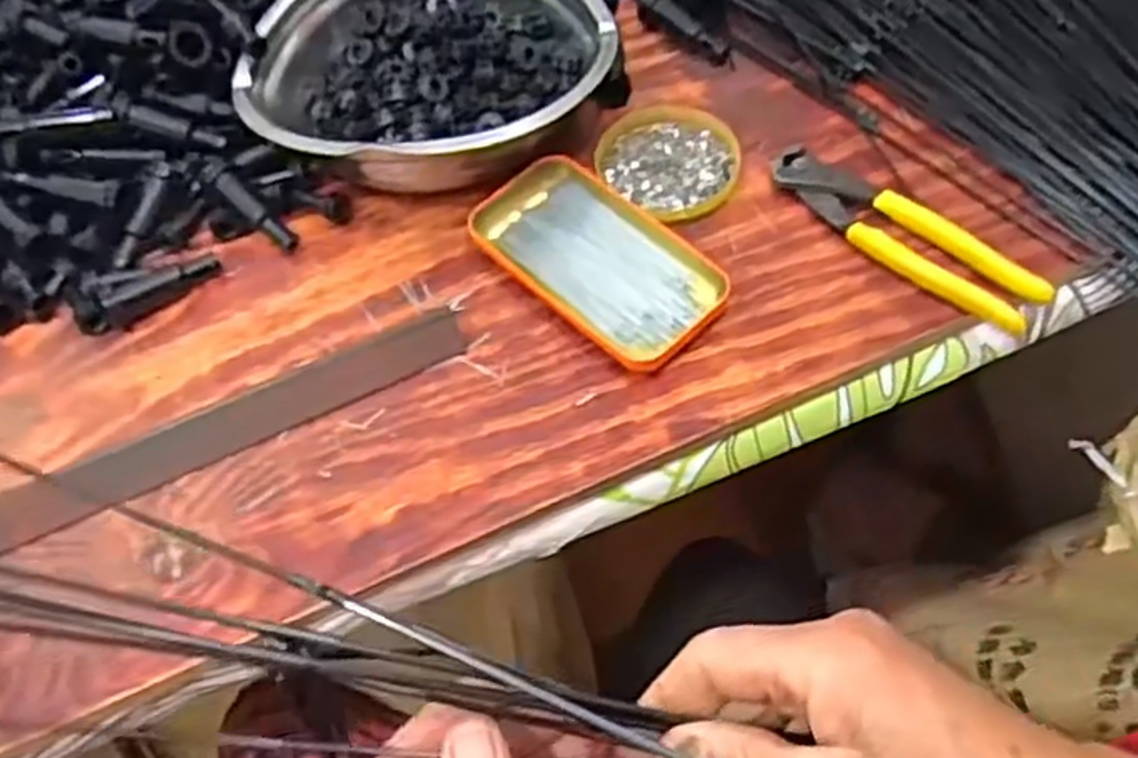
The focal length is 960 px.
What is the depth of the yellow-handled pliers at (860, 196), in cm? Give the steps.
Edges: (773, 168), (1028, 322)
True span parallel to the image plane ≈ 16.2 cm
Apparent span = √((1028 - 773)² + (322 - 168)²) = 298 px
Distance from the camera = focal length · true span / apparent span = 960 · 16.2 / 298 = 52.2 cm
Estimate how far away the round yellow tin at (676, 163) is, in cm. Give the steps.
Edges: (592, 161), (741, 161)
True span parallel to the image plane ≈ 8.8 cm
Apparent span = 741 - 592 = 149 px
Distance from the camera = focal length · true span / apparent span = 960 · 8.8 / 149 = 56.7 cm
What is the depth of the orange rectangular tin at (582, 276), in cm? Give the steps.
Edges: (503, 185), (697, 337)
True span parallel to the image plane ≈ 13.5 cm
Apparent span = √((697 - 503)² + (337 - 185)²) = 246 px
Distance from the camera = focal length · true span / apparent span = 960 · 13.5 / 246 = 52.7 cm
